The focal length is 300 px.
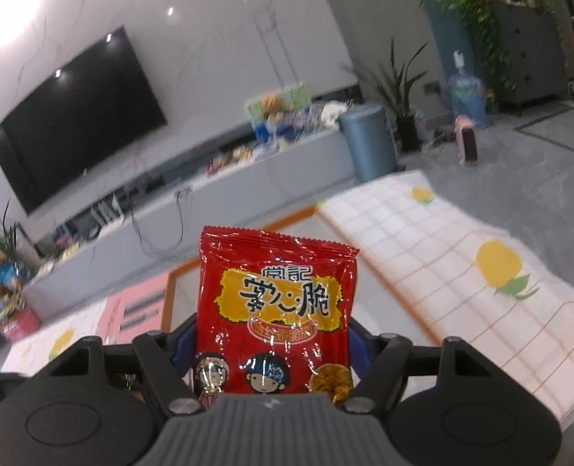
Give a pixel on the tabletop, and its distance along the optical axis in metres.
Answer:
(429, 259), 0.378 metres

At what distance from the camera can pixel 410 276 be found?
1.211 ft

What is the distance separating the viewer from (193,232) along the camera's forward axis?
1.61 metres

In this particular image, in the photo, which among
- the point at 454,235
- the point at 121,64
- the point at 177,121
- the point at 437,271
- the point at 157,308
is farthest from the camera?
the point at 177,121

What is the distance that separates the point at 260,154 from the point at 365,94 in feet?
2.67

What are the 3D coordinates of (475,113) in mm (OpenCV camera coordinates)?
(1321, -850, 1653)

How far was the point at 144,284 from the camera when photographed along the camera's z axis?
607 mm

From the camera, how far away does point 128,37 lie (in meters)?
1.20

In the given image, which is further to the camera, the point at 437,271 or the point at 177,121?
the point at 177,121

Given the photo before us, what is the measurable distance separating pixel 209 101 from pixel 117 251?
1027 millimetres

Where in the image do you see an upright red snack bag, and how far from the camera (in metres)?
(274, 311), 0.099 metres

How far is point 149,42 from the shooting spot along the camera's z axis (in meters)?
1.32

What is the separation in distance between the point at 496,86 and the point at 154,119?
2.45 meters

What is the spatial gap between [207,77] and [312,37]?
0.67 metres

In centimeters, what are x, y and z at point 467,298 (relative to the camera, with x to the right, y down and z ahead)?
(21.4, 7.3, 30.0)

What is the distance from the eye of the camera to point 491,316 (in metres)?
0.26

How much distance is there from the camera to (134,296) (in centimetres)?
57.8

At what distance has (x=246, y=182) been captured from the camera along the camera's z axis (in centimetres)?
156.2
